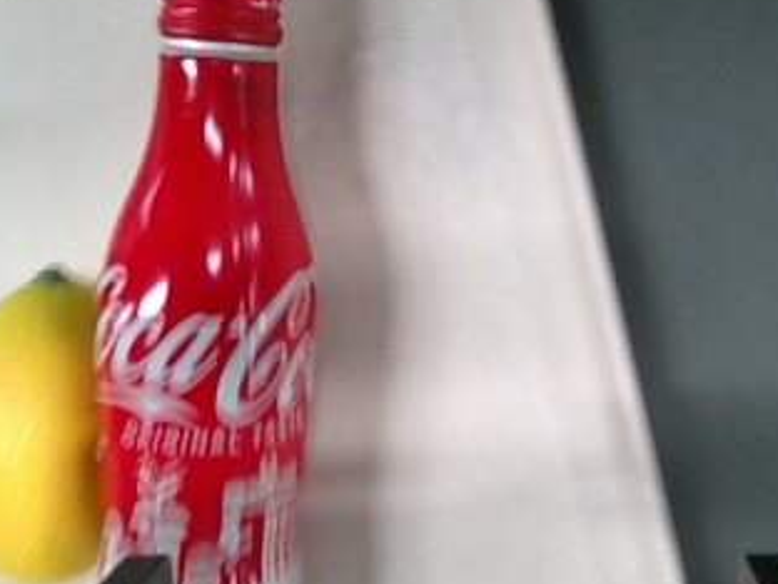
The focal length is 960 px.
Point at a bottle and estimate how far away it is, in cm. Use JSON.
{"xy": [208, 442], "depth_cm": 22.5}
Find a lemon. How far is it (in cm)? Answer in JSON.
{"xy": [18, 430], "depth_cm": 23.9}
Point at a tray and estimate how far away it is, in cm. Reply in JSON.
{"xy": [522, 467], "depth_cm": 26.5}
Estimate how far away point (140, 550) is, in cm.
22.9
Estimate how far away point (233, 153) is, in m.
0.226
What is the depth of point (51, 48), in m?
0.275
